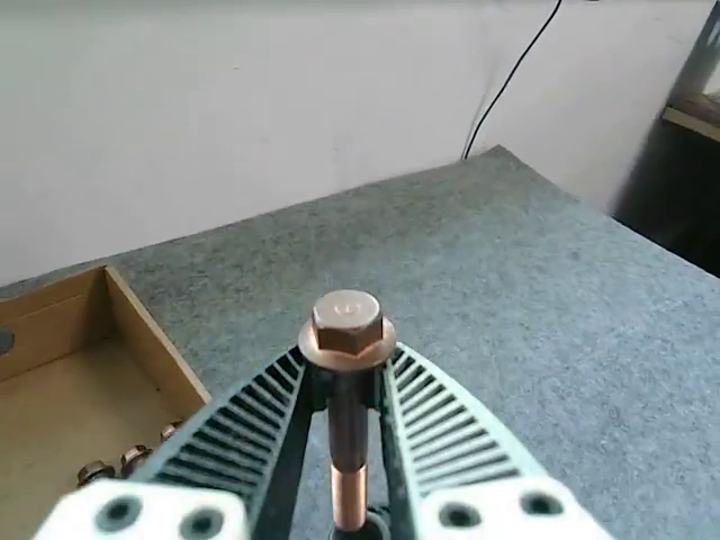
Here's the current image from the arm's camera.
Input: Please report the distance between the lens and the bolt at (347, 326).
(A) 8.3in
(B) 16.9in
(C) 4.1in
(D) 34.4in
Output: (C) 4.1in
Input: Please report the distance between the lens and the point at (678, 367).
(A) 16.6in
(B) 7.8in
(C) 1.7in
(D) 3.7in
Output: (A) 16.6in
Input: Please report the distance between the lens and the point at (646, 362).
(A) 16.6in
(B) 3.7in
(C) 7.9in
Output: (A) 16.6in
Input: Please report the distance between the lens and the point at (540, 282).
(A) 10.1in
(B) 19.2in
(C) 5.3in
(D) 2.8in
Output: (B) 19.2in
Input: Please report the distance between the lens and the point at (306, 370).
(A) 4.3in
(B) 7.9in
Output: (A) 4.3in
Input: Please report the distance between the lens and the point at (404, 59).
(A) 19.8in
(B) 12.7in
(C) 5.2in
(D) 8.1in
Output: (A) 19.8in
